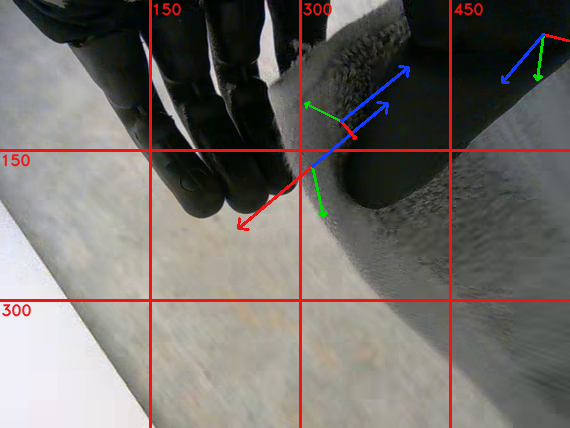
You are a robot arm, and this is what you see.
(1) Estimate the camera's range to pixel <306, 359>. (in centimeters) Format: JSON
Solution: {"answer_cm": 52.7}
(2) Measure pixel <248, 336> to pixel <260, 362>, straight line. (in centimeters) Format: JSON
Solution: {"answer_cm": 4.3}
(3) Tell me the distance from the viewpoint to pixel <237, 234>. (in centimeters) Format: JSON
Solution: {"answer_cm": 60.1}
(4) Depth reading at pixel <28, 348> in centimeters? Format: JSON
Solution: {"answer_cm": 58.4}
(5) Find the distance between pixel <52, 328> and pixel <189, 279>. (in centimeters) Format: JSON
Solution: {"answer_cm": 26.6}
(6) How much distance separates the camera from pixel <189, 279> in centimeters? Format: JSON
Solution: {"answer_cm": 59.9}
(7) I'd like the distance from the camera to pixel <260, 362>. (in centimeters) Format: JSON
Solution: {"answer_cm": 54.0}
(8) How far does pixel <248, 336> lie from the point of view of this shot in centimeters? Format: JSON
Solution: {"answer_cm": 55.3}
